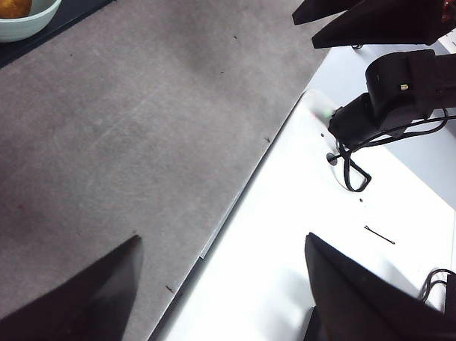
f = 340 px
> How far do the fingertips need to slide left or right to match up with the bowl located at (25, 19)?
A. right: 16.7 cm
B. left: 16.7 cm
B. left: 16.7 cm
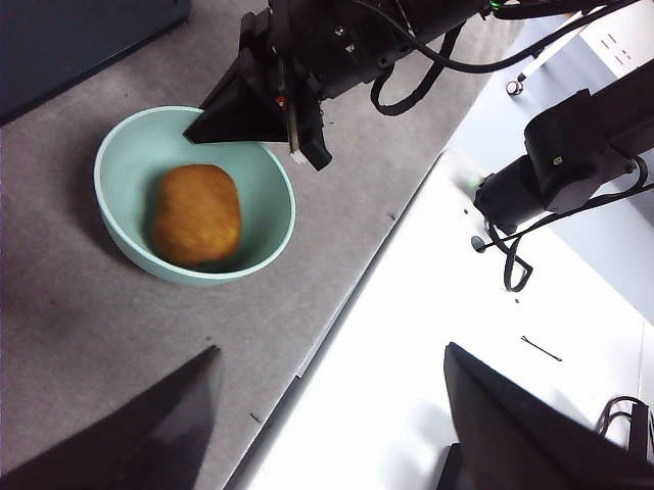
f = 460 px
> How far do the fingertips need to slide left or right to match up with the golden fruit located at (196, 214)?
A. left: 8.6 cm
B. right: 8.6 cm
A. left: 8.6 cm
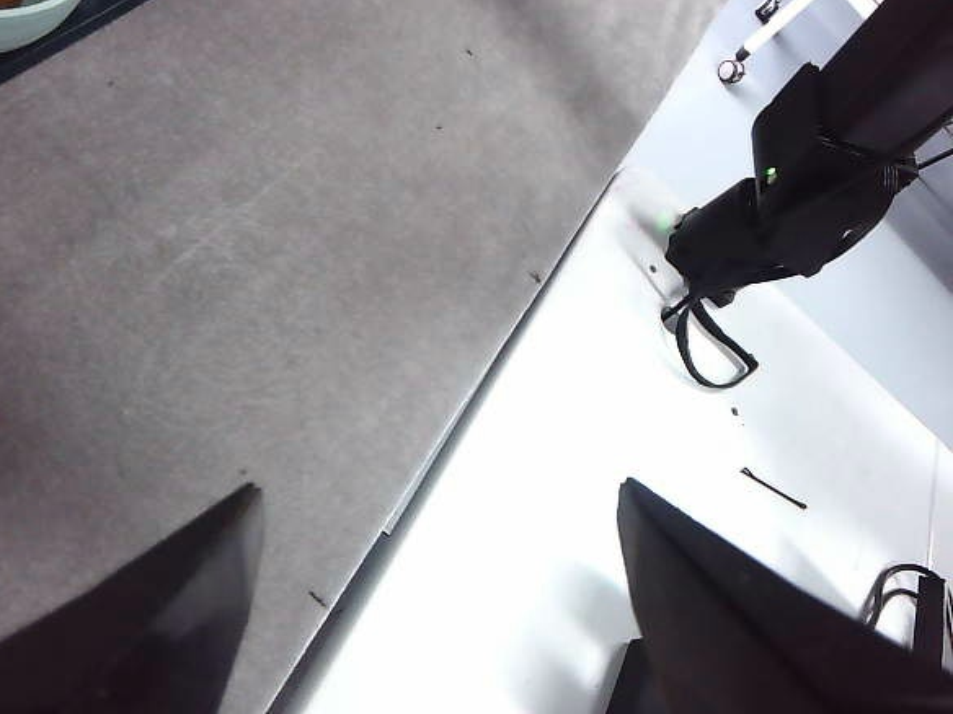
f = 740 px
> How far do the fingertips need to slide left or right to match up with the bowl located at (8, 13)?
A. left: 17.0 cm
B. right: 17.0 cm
A. left: 17.0 cm
